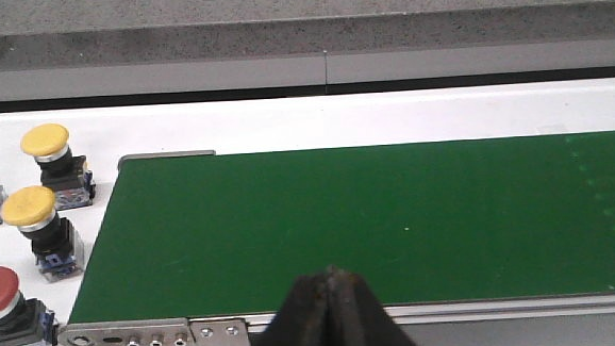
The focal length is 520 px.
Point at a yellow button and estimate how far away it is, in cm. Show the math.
Location: (29, 207)
Edge pixels: (2, 206), (53, 206)
Size in pixels = 53 - 2 = 51 px
Actual size ~ 3.6 cm
Distance from the camera = focal length * actual size / size in pixels = 520 * 3.6 / 51 = 36.7 cm
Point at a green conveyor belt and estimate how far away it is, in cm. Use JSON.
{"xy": [495, 218], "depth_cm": 36.6}
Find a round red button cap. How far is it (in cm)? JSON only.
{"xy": [0, 281], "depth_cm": 34.0}
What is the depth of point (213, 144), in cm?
53.9
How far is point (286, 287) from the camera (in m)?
0.335
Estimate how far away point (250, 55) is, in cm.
55.2
